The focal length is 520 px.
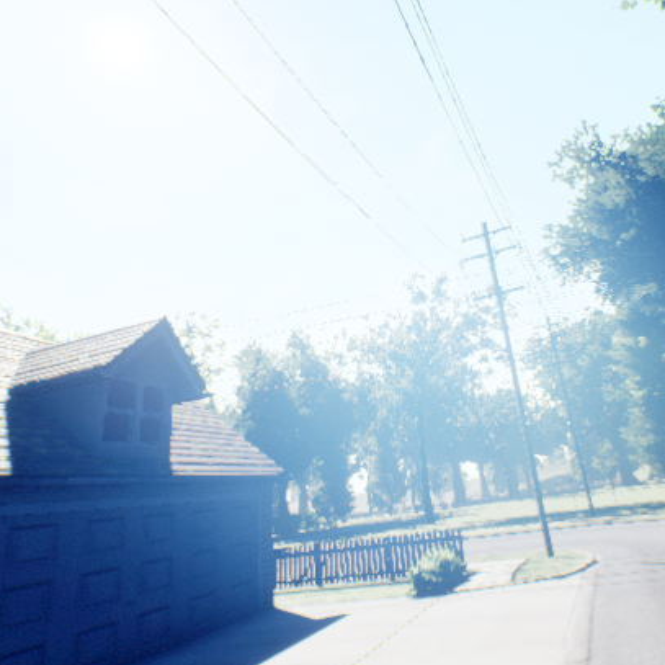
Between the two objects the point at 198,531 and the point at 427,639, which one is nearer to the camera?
the point at 427,639

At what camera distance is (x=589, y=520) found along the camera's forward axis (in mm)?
26749

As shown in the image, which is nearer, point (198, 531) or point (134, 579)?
point (134, 579)

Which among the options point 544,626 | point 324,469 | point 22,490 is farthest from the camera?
point 324,469

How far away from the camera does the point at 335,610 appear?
1360 centimetres

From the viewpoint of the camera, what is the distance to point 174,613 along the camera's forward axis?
12.5 m

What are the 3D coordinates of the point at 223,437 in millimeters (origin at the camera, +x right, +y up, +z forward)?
(-3163, -3079, 16996)

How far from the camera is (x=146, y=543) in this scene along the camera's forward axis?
12222 mm

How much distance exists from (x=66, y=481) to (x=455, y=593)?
9.04 meters

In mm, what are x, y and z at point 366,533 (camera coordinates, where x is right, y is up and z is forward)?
(3333, -16682, 45938)

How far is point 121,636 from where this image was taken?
1134 cm

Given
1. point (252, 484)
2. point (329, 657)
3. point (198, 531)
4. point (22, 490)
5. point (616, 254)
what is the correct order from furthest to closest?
point (616, 254), point (252, 484), point (198, 531), point (22, 490), point (329, 657)

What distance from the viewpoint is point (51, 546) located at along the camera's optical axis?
10407 mm

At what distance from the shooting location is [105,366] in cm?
1152

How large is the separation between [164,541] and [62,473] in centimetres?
323

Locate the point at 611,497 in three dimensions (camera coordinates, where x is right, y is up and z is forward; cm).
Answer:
(2726, -1583, 4890)

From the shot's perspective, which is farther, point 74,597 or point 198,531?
point 198,531

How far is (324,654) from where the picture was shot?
31.9 feet

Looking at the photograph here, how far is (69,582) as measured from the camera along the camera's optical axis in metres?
10.6

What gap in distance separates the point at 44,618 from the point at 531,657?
8.01 m

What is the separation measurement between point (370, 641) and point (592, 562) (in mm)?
7892

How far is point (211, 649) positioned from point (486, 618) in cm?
552

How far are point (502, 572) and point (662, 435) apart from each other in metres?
52.4
